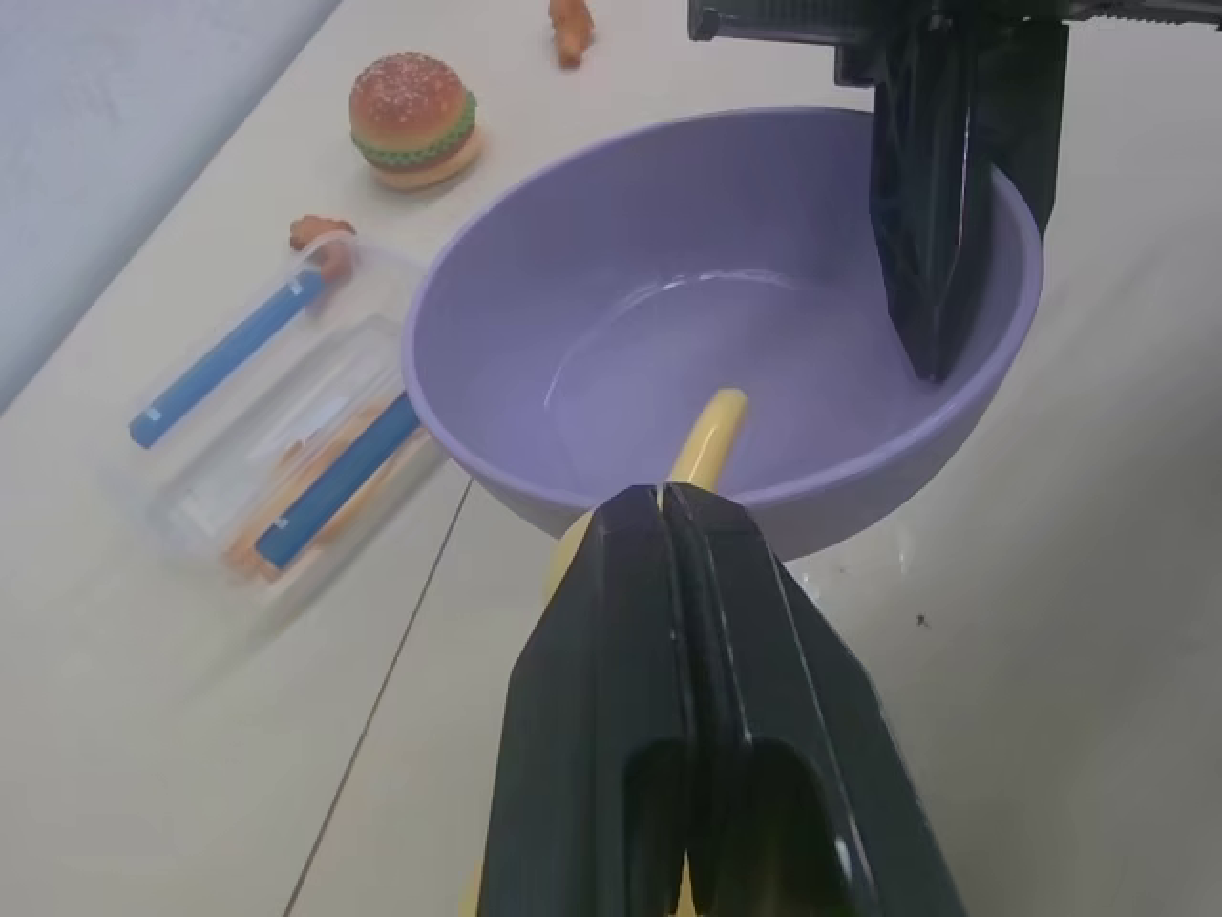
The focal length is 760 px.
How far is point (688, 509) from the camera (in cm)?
8.0
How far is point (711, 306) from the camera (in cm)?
21.7
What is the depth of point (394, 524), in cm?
39.0
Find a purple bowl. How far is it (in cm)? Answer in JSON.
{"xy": [684, 258], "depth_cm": 22.2}
